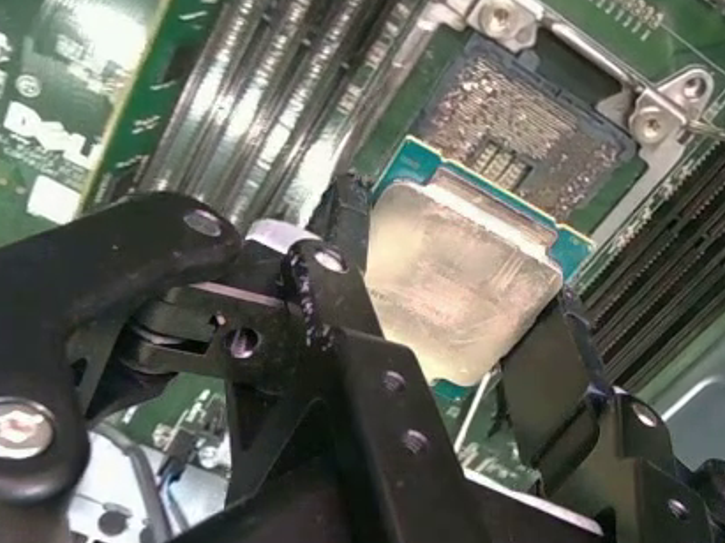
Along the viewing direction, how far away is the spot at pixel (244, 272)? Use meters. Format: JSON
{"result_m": 0.112}

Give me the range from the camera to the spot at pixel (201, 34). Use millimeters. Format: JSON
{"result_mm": 161}

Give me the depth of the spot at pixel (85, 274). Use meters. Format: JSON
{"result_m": 0.085}

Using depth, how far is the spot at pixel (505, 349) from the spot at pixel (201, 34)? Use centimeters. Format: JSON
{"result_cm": 9.7}

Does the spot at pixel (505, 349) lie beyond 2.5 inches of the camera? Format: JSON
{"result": true}

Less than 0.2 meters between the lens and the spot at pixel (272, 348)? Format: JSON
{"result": true}

